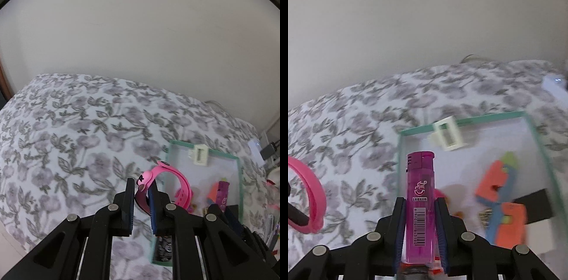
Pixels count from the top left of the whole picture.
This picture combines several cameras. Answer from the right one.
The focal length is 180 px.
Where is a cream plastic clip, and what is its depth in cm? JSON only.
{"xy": [448, 135], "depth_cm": 28.9}
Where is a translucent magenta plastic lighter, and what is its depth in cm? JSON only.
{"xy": [420, 206], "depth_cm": 11.5}
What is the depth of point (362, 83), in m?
0.52
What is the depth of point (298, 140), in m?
0.46
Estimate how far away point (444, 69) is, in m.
0.45
